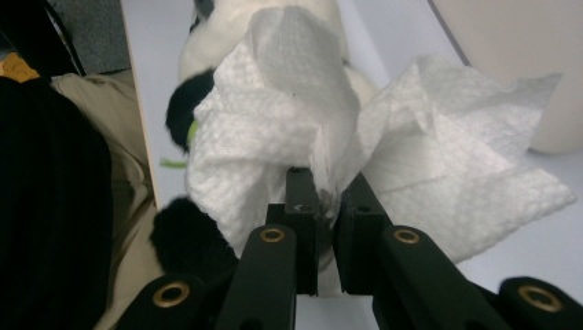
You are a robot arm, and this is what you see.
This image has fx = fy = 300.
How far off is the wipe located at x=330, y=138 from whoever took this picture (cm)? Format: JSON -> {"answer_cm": 10.2}
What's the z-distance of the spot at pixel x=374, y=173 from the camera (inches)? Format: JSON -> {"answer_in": 4.9}
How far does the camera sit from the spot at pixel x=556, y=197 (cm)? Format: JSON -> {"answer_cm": 9.3}
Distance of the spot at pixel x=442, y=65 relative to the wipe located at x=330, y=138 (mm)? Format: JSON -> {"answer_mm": 54}
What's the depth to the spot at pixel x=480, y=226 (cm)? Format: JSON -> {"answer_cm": 9.8}
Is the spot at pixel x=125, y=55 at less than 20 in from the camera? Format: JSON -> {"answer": false}
